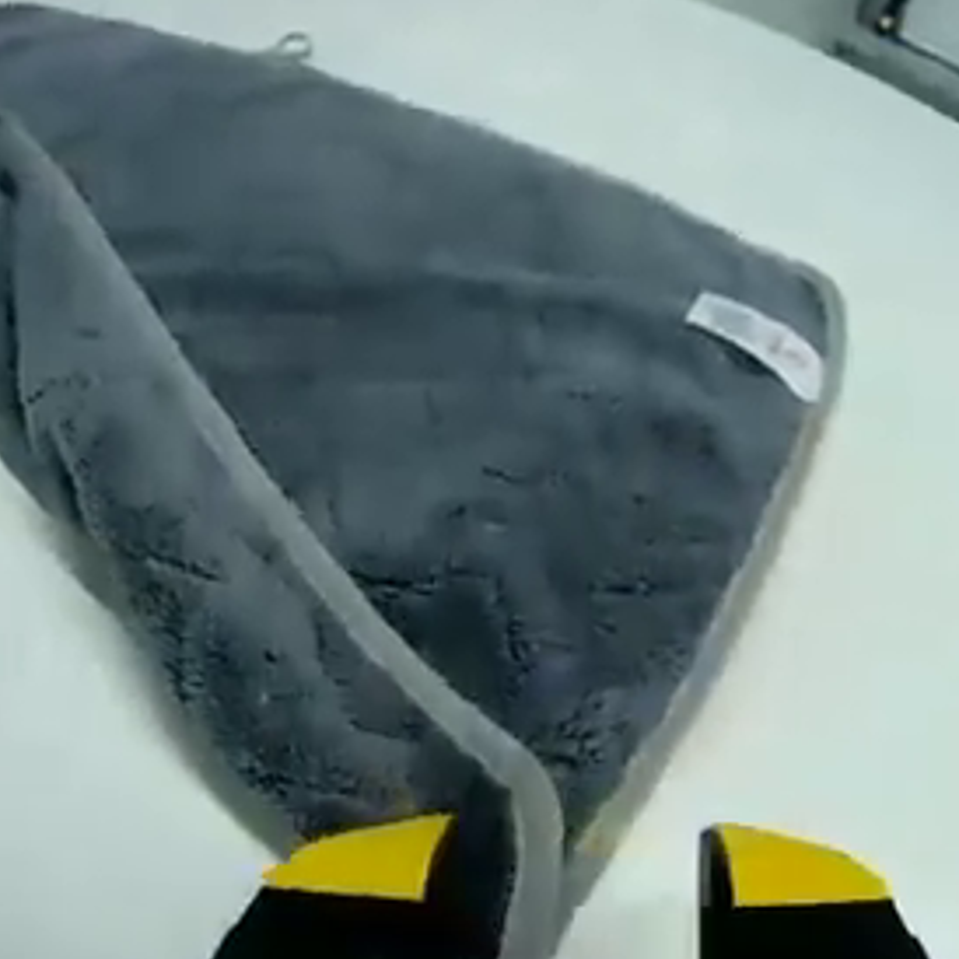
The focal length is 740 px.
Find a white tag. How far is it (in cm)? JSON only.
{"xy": [719, 316], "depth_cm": 25.3}
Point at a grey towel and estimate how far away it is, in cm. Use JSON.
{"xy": [393, 439], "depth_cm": 18.3}
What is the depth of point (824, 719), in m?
0.164
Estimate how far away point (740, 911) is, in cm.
8.1
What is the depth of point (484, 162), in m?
0.300
